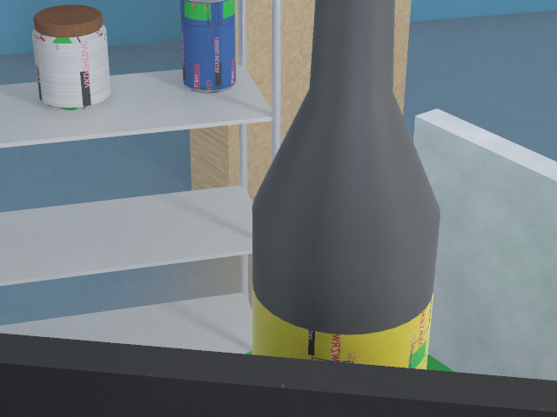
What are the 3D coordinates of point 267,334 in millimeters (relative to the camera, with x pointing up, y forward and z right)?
(-52, 433, -4)

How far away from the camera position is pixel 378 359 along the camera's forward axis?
42.1cm

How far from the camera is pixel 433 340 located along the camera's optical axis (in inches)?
28.90

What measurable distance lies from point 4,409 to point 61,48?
0.970 m

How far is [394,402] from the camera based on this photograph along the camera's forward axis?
0.271 meters

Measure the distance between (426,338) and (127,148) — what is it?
245.0 cm

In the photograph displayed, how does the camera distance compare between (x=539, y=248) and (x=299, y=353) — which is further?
(x=539, y=248)

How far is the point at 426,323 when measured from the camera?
435 millimetres

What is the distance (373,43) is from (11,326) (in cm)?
119.9

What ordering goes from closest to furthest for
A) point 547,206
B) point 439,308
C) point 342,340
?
point 342,340 < point 547,206 < point 439,308

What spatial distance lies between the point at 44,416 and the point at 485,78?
3.124 m

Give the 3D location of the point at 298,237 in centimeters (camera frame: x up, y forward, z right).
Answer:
(-1.1, 40.0, 0.8)

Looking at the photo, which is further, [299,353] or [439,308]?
[439,308]

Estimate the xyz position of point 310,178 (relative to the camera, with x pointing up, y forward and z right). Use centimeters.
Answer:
(1.1, 39.7, 1.2)

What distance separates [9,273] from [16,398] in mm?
1019

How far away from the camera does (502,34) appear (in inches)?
144.00

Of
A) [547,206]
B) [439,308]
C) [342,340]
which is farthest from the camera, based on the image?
[439,308]

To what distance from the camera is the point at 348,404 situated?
273 millimetres

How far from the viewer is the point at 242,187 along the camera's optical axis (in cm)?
147.4

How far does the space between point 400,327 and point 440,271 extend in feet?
0.961

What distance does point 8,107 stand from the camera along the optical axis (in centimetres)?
126.3

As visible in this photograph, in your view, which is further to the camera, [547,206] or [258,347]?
[547,206]

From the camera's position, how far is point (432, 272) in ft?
1.398
